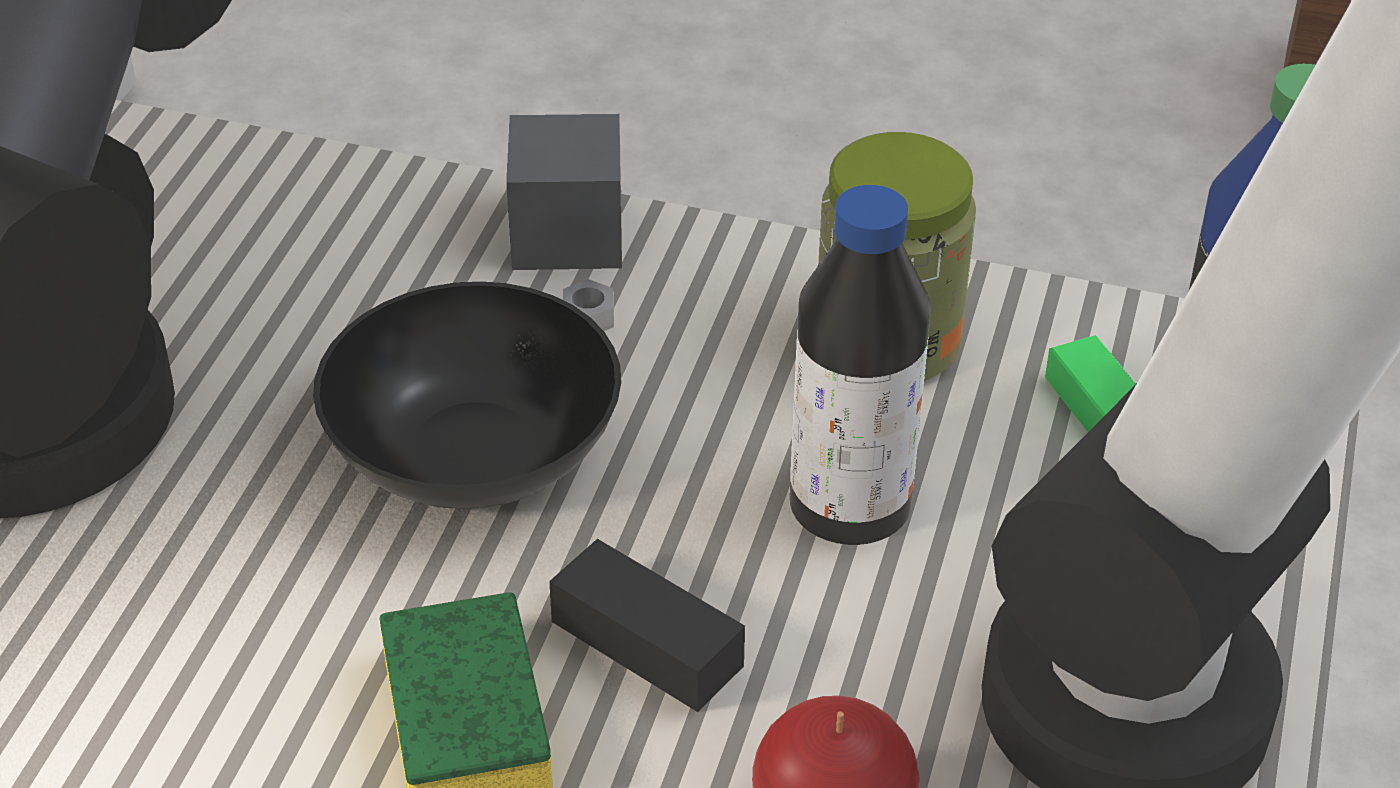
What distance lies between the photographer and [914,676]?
980 mm

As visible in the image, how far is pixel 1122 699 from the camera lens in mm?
911

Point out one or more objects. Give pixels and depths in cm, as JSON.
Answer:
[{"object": "block", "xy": [647, 624], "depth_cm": 96.6}]

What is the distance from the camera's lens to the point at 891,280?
947 mm

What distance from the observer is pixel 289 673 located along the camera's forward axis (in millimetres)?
979

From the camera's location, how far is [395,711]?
0.929 metres

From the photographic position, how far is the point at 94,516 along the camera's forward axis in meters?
1.047

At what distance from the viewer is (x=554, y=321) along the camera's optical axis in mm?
1097

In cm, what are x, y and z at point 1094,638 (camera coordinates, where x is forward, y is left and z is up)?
(87.4, -15.2, -9.4)

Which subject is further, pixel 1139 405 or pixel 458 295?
pixel 458 295

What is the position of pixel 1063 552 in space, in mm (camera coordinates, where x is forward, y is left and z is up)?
(859, -138, -60)

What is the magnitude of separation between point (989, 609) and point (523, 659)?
0.696 ft

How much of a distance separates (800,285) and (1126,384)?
0.598 feet

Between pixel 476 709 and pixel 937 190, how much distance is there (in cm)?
32.7

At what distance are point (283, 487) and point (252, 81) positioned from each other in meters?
1.666

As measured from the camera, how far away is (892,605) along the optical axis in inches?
39.77

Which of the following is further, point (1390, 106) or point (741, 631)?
point (741, 631)

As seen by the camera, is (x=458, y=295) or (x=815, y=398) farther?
(x=458, y=295)
